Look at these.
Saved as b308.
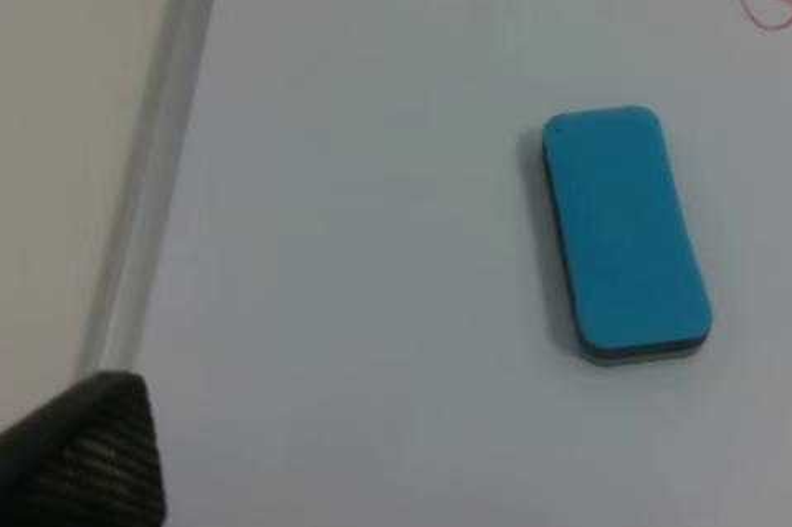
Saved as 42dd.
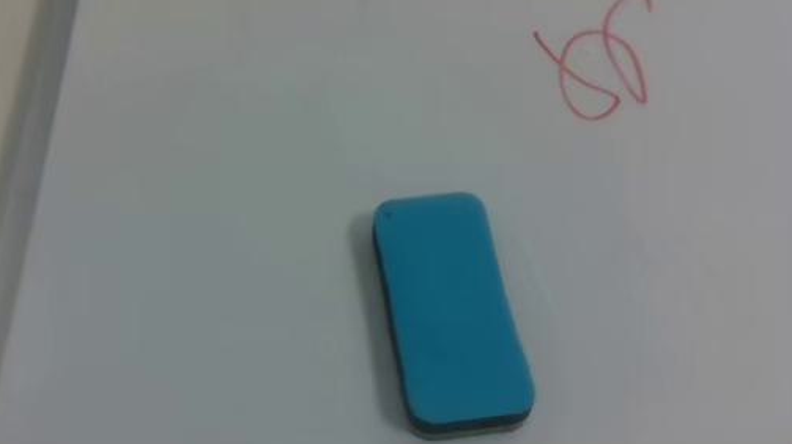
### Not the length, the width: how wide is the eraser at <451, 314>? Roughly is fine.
~5 centimeters

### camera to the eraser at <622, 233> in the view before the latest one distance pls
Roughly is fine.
~38 centimeters

